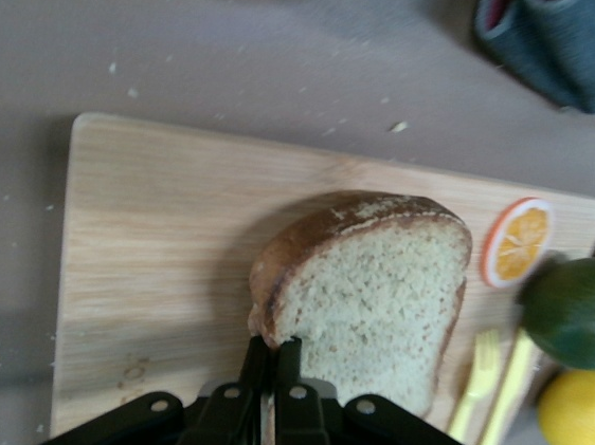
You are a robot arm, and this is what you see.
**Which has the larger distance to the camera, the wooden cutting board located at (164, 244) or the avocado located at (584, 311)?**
the avocado

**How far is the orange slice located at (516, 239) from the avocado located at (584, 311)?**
5.2cm

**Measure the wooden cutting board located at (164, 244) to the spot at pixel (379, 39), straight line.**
12.0cm

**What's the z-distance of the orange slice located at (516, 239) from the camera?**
23.4cm

